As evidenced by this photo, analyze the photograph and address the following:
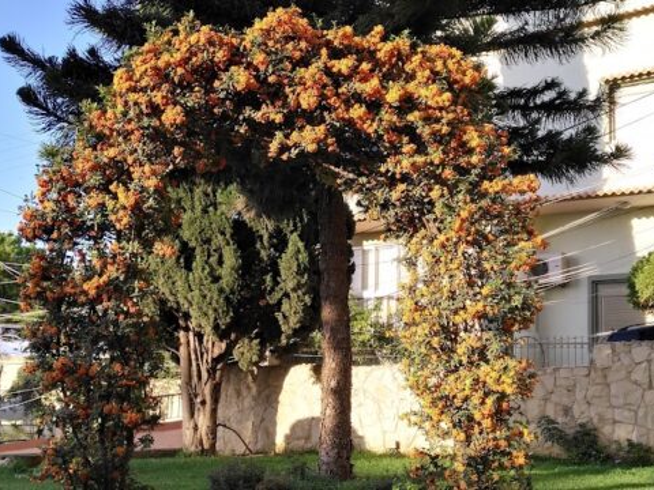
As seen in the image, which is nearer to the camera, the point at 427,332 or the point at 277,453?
the point at 427,332

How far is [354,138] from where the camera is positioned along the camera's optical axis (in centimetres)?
714

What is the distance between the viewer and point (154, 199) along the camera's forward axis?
7130mm

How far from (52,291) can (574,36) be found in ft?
22.1

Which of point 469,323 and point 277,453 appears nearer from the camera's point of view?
point 469,323

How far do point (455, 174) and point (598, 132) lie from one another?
5245 millimetres

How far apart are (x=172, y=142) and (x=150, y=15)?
332 centimetres

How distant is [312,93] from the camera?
682 centimetres

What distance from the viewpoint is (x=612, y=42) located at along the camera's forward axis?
449 inches

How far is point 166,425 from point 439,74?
13992 millimetres

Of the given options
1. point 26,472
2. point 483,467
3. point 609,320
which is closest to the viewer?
point 483,467

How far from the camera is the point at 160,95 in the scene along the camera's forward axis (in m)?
6.94

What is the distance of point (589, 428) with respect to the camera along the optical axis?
465 inches

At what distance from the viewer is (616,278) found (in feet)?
49.2

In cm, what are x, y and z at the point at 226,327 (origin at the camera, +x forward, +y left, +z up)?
(1363, 145, -119)

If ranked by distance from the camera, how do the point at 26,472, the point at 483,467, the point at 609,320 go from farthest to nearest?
the point at 609,320 → the point at 26,472 → the point at 483,467

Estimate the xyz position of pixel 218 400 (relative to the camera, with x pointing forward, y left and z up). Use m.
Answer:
(14.31, 1.65, -2.37)

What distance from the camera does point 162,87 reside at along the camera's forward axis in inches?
274

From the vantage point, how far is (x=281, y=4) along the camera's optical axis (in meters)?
9.74

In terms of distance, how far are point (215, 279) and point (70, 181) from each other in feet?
20.8

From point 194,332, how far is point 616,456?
6.27m

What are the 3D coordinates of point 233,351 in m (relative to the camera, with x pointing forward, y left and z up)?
(13.97, 1.39, -1.59)

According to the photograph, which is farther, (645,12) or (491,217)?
(645,12)
